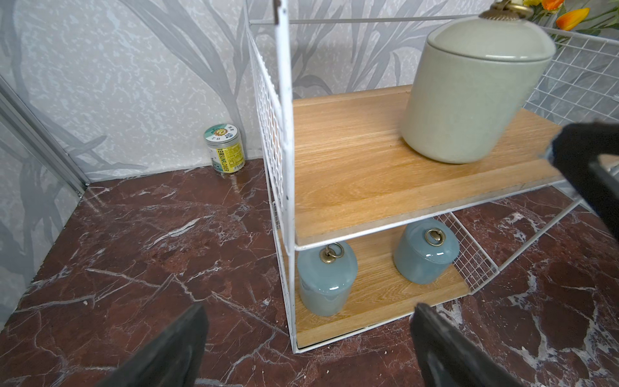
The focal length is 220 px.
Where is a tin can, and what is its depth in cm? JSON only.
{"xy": [222, 136], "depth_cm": 50.3}
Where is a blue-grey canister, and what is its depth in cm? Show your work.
Location: (428, 247)
Edges: (401, 273), (446, 226)
Span in the image = sqrt((446 - 401)^2 + (273 - 226)^2) = 65 px
Actual span ≈ 10.0 cm
Depth = focal length * actual span / span in the image = 220 * 10.0 / 65 = 33.8 cm
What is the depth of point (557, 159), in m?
0.098
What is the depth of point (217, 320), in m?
0.326
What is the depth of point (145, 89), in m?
0.455
